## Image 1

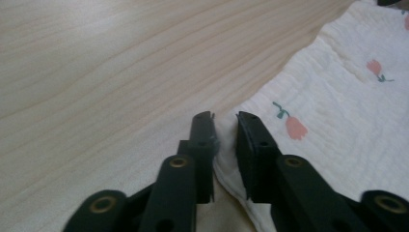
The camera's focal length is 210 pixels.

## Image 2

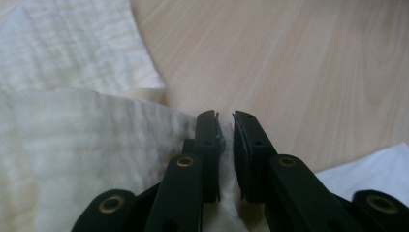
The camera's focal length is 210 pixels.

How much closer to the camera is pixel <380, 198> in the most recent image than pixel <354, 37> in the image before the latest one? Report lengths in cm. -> 13.2 cm
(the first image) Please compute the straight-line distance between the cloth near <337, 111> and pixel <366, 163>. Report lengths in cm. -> 3.6 cm
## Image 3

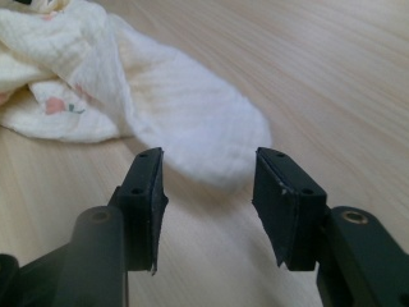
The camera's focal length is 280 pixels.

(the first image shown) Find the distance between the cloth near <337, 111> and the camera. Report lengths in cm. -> 14.4 cm
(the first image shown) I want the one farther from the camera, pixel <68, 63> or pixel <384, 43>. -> Pixel <384, 43>
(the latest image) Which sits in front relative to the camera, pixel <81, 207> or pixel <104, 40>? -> Pixel <81, 207>
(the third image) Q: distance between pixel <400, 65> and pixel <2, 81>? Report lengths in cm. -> 27.5 cm
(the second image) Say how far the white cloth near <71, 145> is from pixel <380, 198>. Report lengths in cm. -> 10.5 cm
